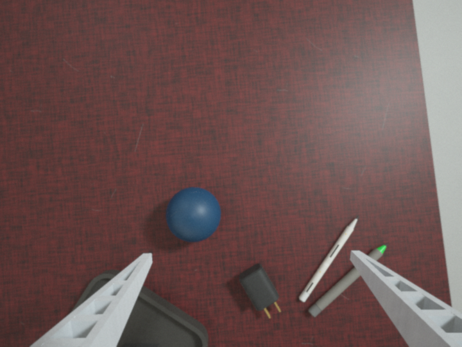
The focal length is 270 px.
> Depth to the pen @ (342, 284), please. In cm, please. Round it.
Approx. 30 centimeters.
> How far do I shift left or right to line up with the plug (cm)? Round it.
Right: 2 centimeters.
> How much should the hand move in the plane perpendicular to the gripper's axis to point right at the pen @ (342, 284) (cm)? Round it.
Right: 11 centimeters, then down: 11 centimeters.
